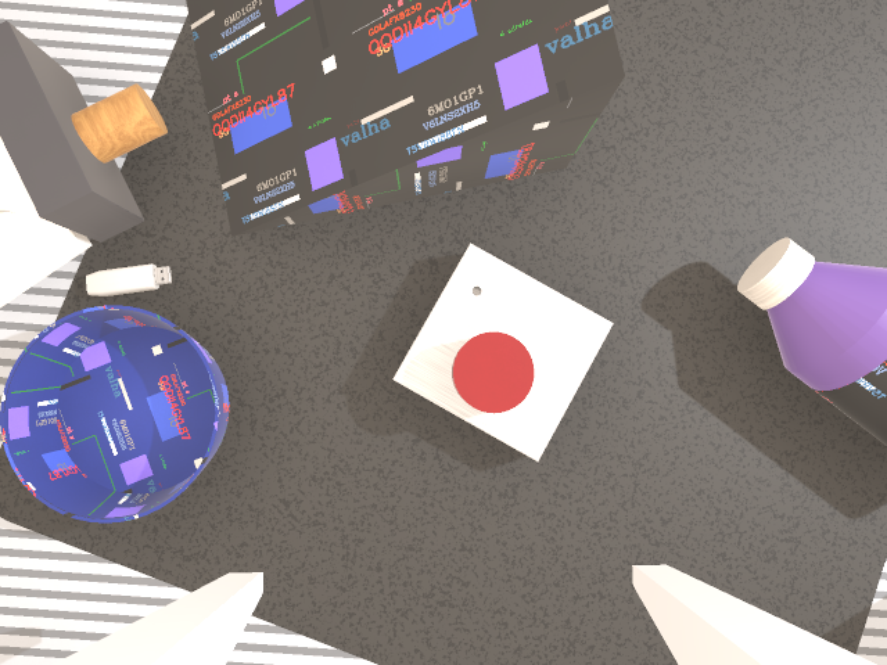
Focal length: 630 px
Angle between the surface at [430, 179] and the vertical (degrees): 0°
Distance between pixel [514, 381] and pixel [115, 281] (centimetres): 19.1 centimeters
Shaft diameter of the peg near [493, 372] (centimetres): 3.4 centimeters
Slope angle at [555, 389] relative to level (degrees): 0°
